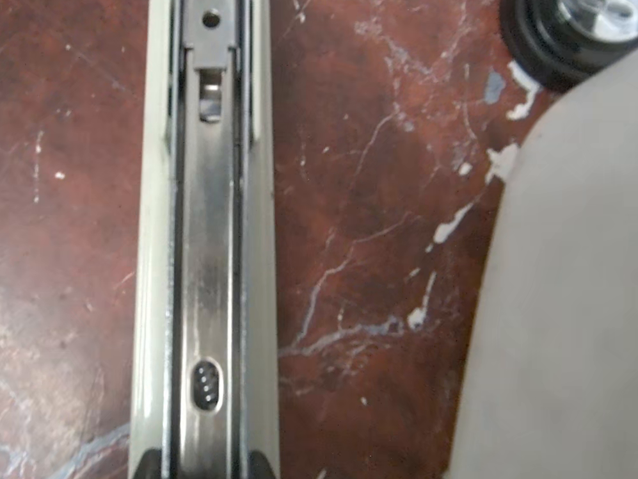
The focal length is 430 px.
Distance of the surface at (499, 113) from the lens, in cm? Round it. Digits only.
14

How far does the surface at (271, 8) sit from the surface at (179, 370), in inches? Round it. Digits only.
4

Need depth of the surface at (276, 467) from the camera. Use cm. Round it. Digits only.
10

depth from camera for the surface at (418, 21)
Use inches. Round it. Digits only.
5

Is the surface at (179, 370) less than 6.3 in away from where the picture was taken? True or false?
true

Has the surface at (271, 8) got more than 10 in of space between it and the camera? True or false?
false

